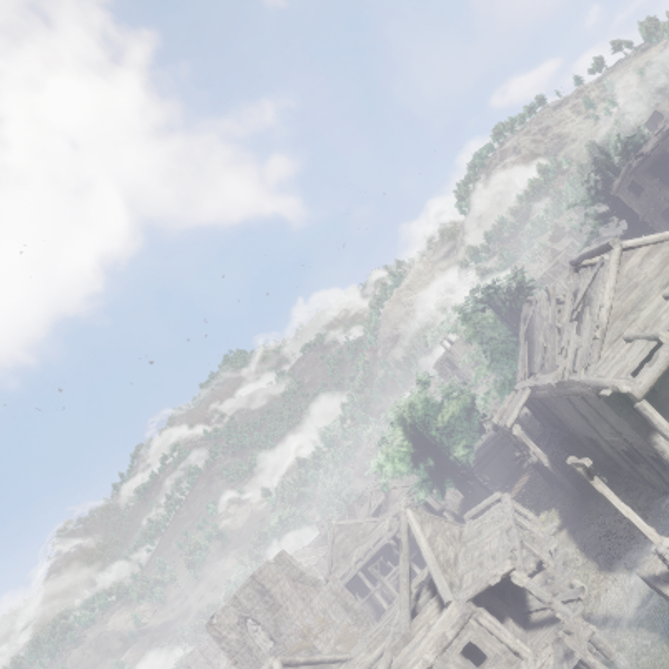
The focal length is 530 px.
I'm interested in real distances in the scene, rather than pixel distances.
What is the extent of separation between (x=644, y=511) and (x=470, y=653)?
31.7 ft

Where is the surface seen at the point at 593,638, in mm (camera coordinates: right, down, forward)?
(9030, 10424, 18019)

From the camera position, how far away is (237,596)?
125ft

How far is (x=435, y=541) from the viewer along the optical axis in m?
23.5

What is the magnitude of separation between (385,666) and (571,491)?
1243 centimetres

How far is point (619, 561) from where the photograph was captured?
21.8 meters

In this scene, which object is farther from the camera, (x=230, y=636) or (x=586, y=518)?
(x=230, y=636)

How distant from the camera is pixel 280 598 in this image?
36941 mm

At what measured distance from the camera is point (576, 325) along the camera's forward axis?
20.9m

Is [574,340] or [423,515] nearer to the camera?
[574,340]

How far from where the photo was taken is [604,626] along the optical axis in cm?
1995

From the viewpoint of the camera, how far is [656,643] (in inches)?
670

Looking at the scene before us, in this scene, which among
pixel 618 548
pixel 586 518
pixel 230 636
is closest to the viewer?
pixel 618 548

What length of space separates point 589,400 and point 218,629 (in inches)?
1216

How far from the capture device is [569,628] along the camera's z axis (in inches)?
679

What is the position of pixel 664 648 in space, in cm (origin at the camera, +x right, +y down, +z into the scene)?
(1076, 1011, 1660)

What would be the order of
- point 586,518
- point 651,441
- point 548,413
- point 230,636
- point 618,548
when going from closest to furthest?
point 651,441
point 618,548
point 586,518
point 548,413
point 230,636

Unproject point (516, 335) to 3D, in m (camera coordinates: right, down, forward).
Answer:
(14.30, 0.01, 39.69)

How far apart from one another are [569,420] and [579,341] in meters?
7.35

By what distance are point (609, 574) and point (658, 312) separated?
11.5 m

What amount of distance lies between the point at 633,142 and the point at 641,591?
35104 mm

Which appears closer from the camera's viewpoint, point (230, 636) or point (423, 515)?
point (423, 515)

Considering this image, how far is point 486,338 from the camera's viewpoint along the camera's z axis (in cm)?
3902
